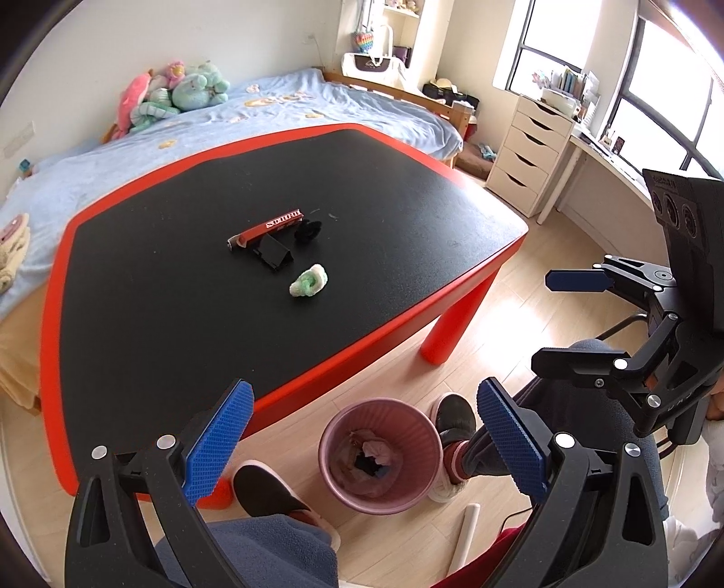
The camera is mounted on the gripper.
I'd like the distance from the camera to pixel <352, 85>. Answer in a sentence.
Looking through the camera, pixel <352, 85> is about 115.7 cm away.
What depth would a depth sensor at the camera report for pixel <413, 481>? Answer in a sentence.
Pixel <413, 481> sits 44.7 cm from the camera.
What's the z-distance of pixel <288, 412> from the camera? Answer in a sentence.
From where the picture was taken, pixel <288, 412> is about 21.9 cm away.
